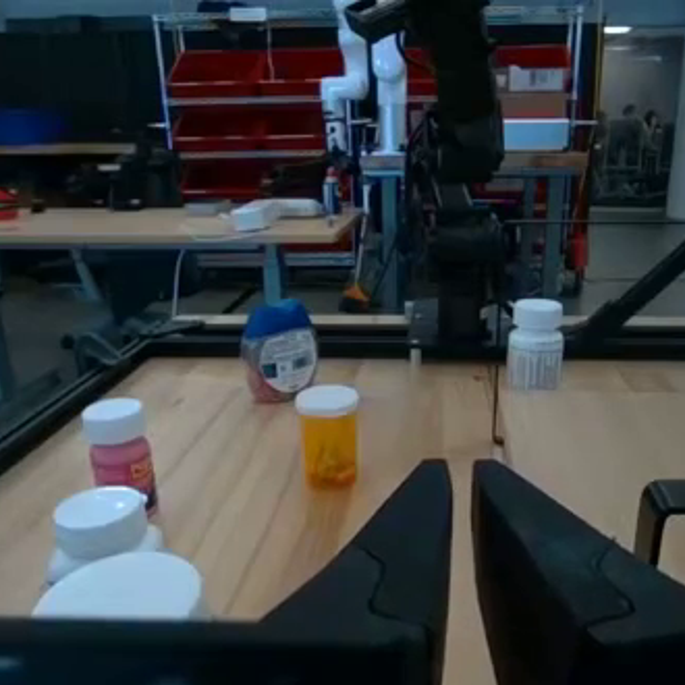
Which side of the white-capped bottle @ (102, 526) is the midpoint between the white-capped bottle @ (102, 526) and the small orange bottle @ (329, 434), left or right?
right
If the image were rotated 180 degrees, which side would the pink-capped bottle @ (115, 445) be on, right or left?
right
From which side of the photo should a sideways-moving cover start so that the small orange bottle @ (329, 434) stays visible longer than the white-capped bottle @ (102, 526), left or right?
left
